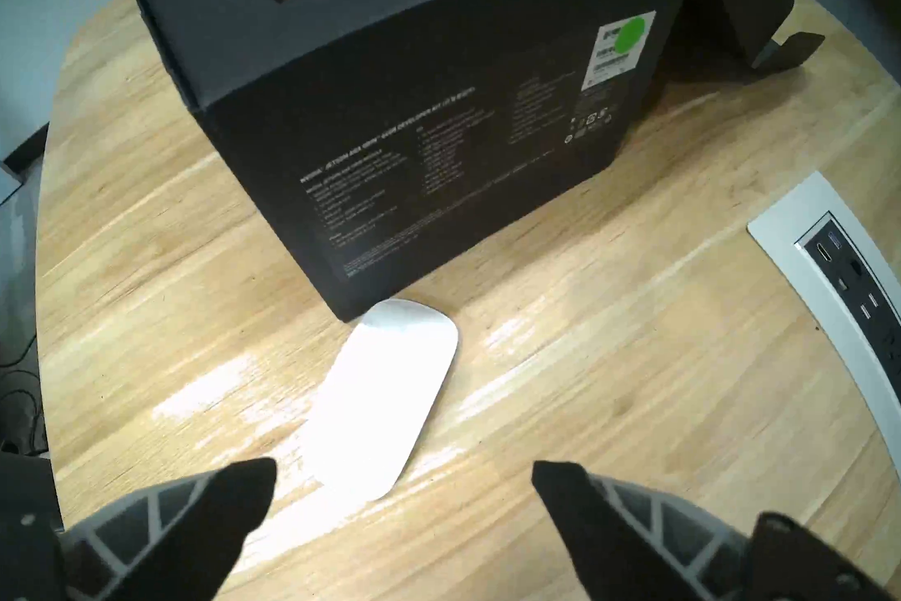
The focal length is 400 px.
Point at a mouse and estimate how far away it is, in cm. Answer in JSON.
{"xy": [381, 399], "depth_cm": 20.7}
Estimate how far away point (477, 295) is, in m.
0.236
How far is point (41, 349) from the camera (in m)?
0.264
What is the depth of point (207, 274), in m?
0.263
